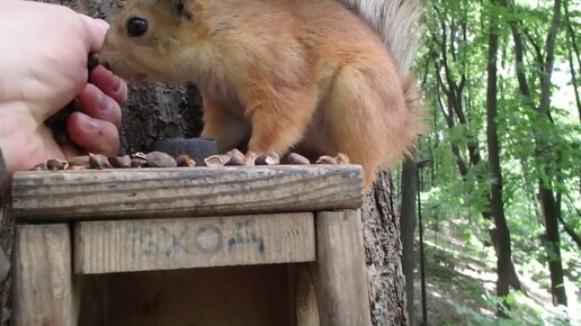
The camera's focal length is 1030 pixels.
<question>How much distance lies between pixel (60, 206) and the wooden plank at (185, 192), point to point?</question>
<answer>2.9 inches</answer>
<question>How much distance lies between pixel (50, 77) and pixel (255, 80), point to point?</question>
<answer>6.6 inches</answer>
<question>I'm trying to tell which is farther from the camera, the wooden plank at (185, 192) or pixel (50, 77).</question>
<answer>pixel (50, 77)</answer>
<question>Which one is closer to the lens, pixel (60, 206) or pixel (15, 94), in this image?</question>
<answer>pixel (60, 206)</answer>
